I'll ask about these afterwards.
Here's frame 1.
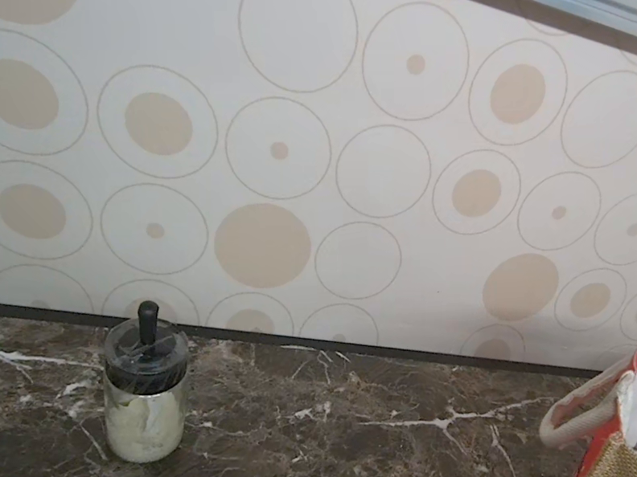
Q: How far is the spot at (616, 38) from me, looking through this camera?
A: Approx. 51.5 cm.
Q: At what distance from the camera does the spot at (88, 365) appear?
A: Approx. 57.7 cm.
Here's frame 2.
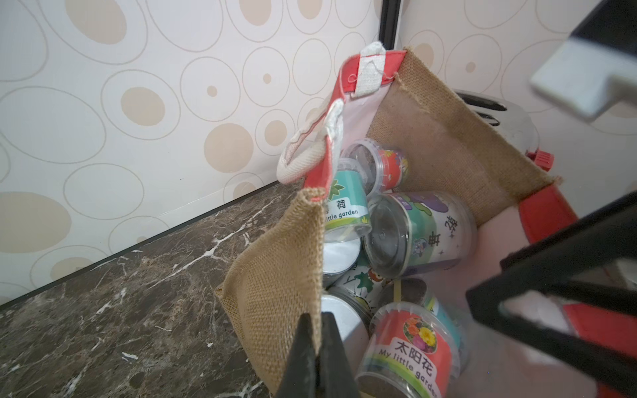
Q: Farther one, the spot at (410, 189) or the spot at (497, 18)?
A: The spot at (497, 18).
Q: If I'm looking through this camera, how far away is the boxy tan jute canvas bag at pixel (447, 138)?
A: Approx. 21.0 cm.
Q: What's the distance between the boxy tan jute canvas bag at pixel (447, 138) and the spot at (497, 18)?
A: Approx. 35.9 cm.
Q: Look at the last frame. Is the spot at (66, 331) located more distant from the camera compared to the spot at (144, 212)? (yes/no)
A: No.
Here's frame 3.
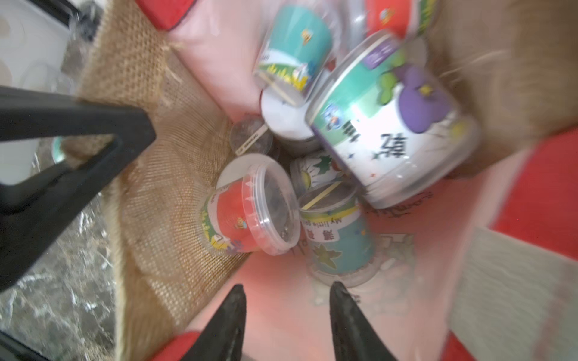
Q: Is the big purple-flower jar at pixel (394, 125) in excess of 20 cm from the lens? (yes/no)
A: No.
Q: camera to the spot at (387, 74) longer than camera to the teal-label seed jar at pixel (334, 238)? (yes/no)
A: No.
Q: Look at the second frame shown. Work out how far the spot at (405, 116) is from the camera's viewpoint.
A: Approx. 22.6 cm.
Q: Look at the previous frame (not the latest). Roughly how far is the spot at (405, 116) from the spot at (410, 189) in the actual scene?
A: Approx. 7.6 cm.
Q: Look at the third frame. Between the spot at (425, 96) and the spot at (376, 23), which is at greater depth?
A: The spot at (376, 23).
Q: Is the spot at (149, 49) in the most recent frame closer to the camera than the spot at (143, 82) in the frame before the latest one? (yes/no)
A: Yes.
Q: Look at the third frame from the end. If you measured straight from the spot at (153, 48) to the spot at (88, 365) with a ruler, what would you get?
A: Approx. 29.1 cm.
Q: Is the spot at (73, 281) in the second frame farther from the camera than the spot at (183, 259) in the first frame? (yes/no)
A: No.
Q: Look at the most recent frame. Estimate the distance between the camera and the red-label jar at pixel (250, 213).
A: Approx. 13.6 cm.
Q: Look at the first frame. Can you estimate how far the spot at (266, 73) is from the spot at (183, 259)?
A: Approx. 22.0 cm.
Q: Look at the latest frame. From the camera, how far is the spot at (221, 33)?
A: Approx. 15.2 cm.
